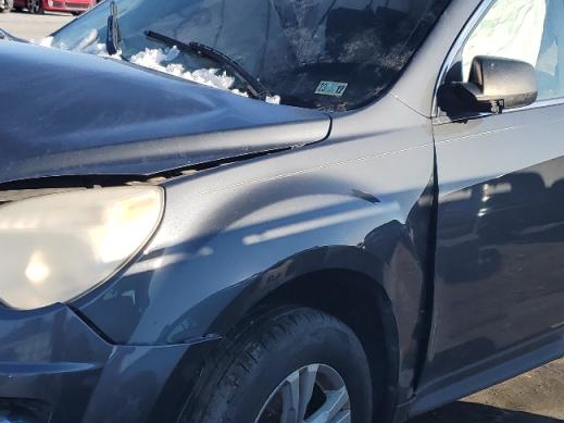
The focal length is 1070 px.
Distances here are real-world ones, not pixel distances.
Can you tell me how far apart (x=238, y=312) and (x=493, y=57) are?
4.55 feet

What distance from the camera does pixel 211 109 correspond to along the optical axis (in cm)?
306

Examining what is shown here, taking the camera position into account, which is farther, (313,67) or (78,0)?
(78,0)

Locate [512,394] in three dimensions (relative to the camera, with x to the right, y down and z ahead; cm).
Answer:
(104, 83, 489)

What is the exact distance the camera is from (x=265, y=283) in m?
2.77

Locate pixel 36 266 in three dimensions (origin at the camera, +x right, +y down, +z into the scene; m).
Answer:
(-0.59, 0.13, 2.55)

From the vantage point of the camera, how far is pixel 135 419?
2512 mm

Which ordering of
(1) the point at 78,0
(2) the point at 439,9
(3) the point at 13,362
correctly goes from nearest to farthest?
(3) the point at 13,362
(2) the point at 439,9
(1) the point at 78,0

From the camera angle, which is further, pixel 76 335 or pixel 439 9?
pixel 439 9

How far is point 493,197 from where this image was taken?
3603 mm

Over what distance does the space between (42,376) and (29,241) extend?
0.34 metres

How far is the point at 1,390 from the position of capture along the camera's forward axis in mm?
2431

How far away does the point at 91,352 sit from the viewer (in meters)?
2.47

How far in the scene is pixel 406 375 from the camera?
3.39 metres

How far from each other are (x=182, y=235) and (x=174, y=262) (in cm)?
8

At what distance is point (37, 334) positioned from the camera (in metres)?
2.46

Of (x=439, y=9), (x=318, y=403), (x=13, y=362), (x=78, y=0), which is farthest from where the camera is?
(x=78, y=0)

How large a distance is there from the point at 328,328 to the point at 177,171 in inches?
24.5

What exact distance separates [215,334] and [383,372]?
87 centimetres

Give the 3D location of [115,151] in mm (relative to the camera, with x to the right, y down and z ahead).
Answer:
(-422, -150, 2726)

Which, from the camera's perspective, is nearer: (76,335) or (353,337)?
(76,335)

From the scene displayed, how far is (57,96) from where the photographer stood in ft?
9.65

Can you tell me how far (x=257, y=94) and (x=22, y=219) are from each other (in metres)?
1.07
